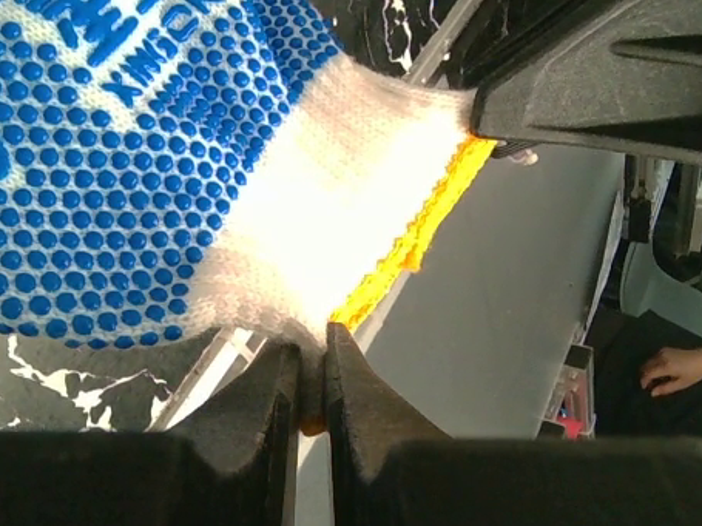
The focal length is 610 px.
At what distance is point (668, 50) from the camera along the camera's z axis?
0.14 meters

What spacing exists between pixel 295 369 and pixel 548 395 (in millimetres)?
666

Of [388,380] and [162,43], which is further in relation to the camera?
[388,380]

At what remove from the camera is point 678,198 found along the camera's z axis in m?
1.26

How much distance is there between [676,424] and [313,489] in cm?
84.1

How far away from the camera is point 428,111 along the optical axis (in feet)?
0.47

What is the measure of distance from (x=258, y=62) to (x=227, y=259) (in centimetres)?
4.3

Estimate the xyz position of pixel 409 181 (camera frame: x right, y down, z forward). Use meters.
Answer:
(0.014, -0.019, 0.143)

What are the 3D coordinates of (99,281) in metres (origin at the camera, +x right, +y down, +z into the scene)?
(-0.044, 0.003, 0.103)

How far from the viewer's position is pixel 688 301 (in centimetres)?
196.0

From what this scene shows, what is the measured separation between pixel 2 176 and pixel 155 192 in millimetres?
25

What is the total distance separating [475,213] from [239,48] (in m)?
0.31

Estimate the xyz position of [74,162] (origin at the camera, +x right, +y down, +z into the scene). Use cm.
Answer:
(-4.8, -1.7, 10.1)

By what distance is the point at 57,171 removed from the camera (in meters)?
0.10

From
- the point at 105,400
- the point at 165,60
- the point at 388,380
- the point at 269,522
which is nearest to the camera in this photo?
the point at 269,522

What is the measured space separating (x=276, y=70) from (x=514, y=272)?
1.376ft

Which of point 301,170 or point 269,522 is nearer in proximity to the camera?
point 269,522

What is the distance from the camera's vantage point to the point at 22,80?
3.85 inches

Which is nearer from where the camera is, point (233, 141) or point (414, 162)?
point (233, 141)

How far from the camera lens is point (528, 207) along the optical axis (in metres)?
0.51

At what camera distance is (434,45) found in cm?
33.0

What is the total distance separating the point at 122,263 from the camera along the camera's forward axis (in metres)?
0.10

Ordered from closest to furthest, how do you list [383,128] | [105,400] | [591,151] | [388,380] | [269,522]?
1. [269,522]
2. [383,128]
3. [105,400]
4. [388,380]
5. [591,151]
